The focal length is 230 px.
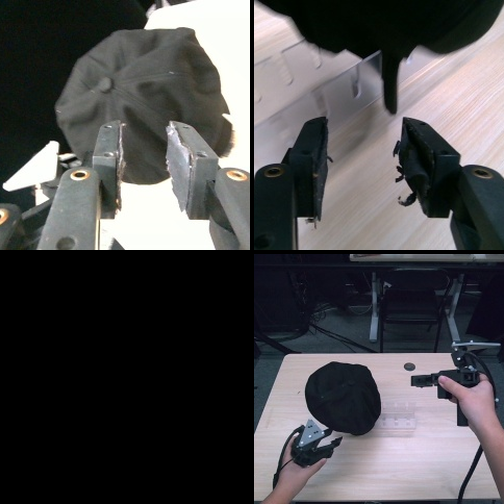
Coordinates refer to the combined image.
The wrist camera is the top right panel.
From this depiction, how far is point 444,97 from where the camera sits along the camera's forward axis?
27.2 centimetres

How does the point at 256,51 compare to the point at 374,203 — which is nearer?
the point at 374,203

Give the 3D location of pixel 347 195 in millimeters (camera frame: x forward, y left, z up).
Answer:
(196, 28, -62)

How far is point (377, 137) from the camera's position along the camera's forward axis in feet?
0.77

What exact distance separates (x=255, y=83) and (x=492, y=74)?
0.27m

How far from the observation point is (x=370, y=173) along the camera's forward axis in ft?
0.69

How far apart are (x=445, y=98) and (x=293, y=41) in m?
0.23

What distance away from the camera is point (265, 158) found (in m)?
0.18

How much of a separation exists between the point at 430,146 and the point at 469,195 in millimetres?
21

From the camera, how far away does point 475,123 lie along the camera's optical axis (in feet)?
0.83

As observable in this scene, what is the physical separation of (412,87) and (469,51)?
0.11 m

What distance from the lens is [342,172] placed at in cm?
20.8

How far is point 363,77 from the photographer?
0.696ft

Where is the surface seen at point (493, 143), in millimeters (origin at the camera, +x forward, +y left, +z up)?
(238, -111, -18)

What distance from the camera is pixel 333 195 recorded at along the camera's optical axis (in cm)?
19.5

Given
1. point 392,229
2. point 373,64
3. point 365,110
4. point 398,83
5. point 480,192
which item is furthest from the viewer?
point 398,83

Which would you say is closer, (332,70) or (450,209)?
(450,209)

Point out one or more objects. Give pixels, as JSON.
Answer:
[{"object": "narrow black strap", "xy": [391, 84]}]
